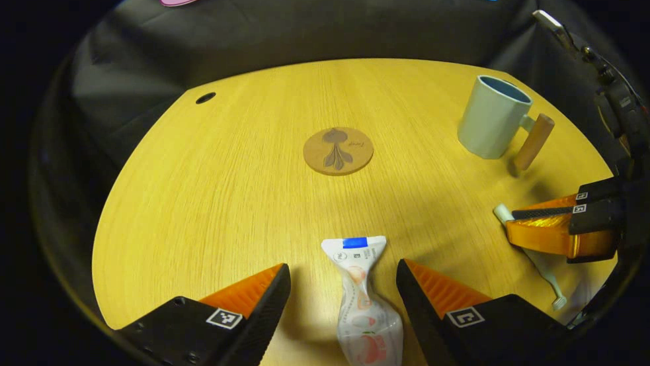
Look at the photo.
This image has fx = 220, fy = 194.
The camera's distance to the point at x=288, y=104 is greater than its distance to the point at x=472, y=306 by 26.0 centimetres.
In this image, the point at x=444, y=120 is behind the toothpaste at x=365, y=314 by roughly 15.1 centimetres.
The photo places the point at x=238, y=224 at a depth of 18.7 centimetres.
Relative to the camera, the point at x=383, y=92 is deeper than the point at x=266, y=164 by 8.6 centimetres.
The point at x=446, y=294 appears at a camera distance of 8.7 centimetres.
